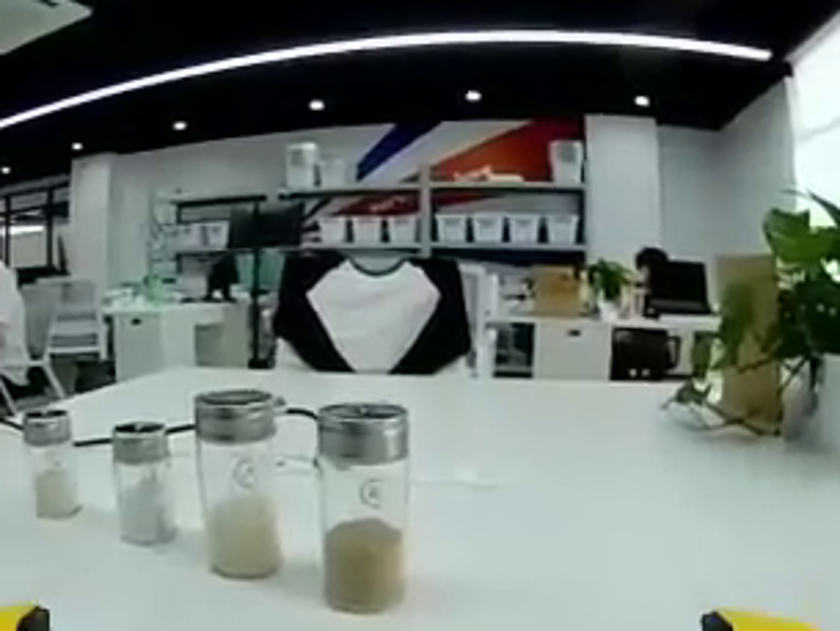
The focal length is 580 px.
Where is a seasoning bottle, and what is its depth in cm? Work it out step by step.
Position in the image: (364, 439)
Opposite edges: (322, 510), (405, 506)
Apparent span = √((405 - 322)² + (510 - 506)²) = 83 px
Physical span ≈ 4.8 cm
Distance from the camera = focal length · physical span / apparent span = 580 · 4.8 / 83 = 33.5 cm
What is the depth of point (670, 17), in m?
3.06
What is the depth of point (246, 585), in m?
0.36
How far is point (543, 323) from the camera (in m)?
2.73
